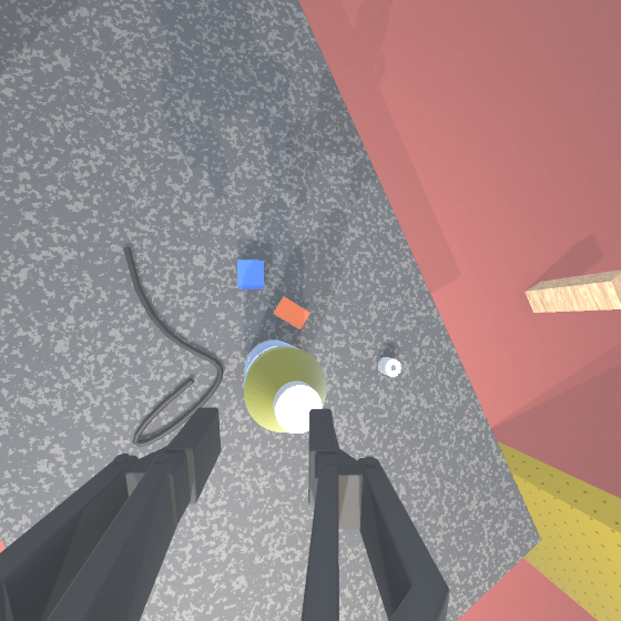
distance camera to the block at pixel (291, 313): 32.6 centimetres
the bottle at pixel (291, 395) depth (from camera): 16.6 centimetres
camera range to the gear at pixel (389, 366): 34.6 centimetres
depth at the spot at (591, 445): 151.7 centimetres
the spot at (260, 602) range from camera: 31.4 centimetres
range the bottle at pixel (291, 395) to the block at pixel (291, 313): 16.7 centimetres
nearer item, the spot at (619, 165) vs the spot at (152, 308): the spot at (152, 308)
